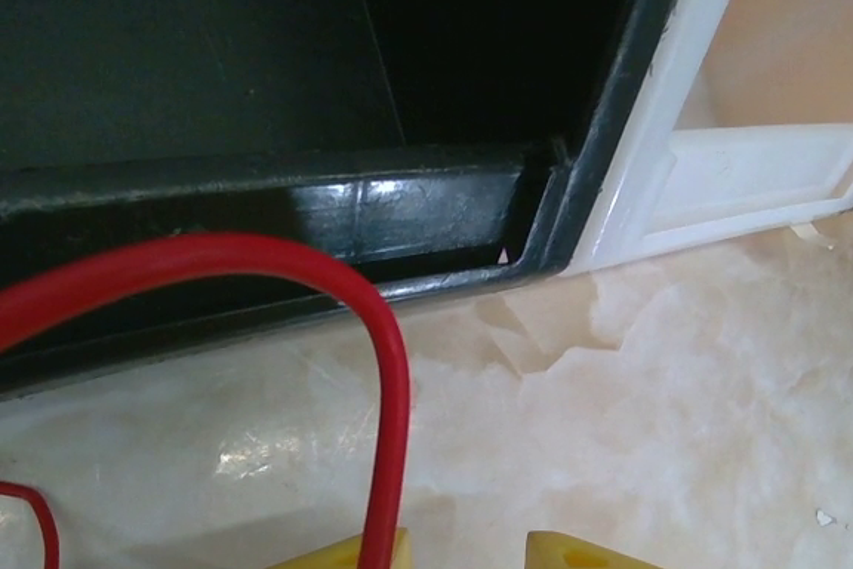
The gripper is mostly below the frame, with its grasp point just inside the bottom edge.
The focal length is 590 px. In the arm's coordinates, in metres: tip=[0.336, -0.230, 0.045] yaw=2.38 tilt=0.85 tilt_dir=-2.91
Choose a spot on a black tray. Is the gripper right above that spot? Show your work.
Black tray: pixel (296, 208)
Going straight down, the gripper lands at: (389, 541)
Error right in the image ≈ -0.034 m
Error up in the image ≈ 0.047 m
Image right, in the arm's axes = (cos(yaw), sin(yaw)) = (cos(2.38), sin(2.38)) = (-0.724, 0.690)
Image up, in the arm's axes = (-sin(yaw), cos(yaw)) = (-0.690, -0.724)
Move = error right × image right + error up × image up = -0.034 × (-0.724, 0.690) + 0.047 × (-0.690, -0.724) = (-0.008, -0.057) m
Target = tip + move = (0.336, -0.230) + (-0.008, -0.057) = (0.328, -0.287) m
Distance to move = √((-0.008)² + (-0.057)²) = 0.058 m
Lined up (within 0.02 m)? 0.058 ≥ 0.02, so no
